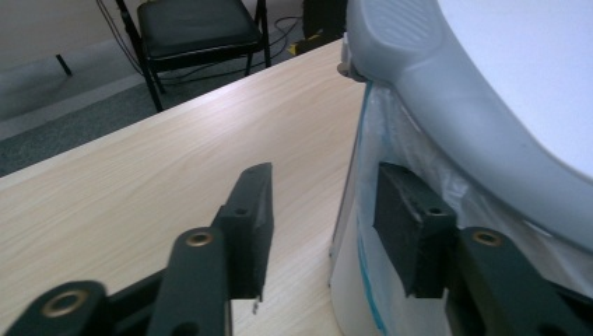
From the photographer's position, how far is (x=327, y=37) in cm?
170.1

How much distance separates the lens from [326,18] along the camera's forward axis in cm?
161.6

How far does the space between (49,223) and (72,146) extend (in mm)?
1144

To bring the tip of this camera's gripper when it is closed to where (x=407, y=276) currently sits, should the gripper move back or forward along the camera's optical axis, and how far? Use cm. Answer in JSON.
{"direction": "back", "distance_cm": 3.6}

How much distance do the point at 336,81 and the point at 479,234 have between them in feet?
1.507

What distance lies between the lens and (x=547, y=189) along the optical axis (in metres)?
0.071

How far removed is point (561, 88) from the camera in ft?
0.431

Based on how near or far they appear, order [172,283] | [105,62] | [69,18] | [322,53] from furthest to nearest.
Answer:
[105,62] > [69,18] > [322,53] > [172,283]

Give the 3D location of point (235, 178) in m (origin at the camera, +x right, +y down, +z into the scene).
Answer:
(-0.074, 0.012, 0.369)

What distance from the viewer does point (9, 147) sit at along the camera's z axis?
1231 millimetres

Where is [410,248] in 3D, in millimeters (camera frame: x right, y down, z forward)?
(28, 20, 75)

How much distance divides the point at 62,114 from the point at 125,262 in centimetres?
142.7

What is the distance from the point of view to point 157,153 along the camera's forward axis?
0.390 meters

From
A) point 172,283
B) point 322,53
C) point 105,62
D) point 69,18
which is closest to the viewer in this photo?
point 172,283

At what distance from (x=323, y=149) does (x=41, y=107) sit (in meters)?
1.580

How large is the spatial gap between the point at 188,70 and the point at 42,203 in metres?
1.390

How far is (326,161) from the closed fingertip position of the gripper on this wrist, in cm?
28.0

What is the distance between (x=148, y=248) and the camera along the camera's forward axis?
12.23 inches

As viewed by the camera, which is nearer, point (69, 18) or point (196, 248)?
point (196, 248)

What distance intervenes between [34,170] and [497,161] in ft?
1.542

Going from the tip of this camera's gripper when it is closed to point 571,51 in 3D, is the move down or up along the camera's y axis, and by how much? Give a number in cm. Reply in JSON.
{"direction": "up", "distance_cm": 6.0}

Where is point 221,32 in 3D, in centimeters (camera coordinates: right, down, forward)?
(-25.6, -46.0, 103.0)

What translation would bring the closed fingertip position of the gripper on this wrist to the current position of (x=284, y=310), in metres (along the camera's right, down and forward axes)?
(-0.021, 0.123, 0.166)

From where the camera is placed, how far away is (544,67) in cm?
12.9

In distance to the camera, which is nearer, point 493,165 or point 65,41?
point 493,165

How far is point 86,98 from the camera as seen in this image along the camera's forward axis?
4.687 ft
